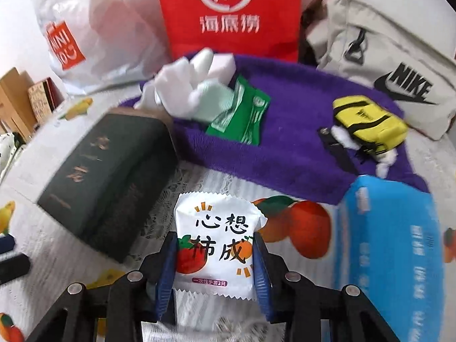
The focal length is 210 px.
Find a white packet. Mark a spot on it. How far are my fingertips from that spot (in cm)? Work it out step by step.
Where the fingertips would meet: at (215, 241), depth ≈ 12.9 cm
White packet: at (216, 225), depth ≈ 11.6 cm
Ahead = object depth - fingertip depth = 11.6 - 12.9 = -1.3 cm
Right of the fingertips ≈ 0.0 cm
Down from the fingertips ≈ -1.4 cm
Total distance = √(ahead² + right² + down²) = √((-1.3)² + 0.0² + (-1.4)²) = 1.9 cm
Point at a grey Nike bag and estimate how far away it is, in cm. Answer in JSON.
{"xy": [359, 44], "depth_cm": 19.4}
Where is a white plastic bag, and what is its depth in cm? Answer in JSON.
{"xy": [101, 43], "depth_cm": 23.2}
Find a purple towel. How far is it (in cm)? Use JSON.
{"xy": [290, 162], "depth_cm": 15.3}
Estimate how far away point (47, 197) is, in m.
0.122
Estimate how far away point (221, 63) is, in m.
0.253
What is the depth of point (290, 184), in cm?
16.8
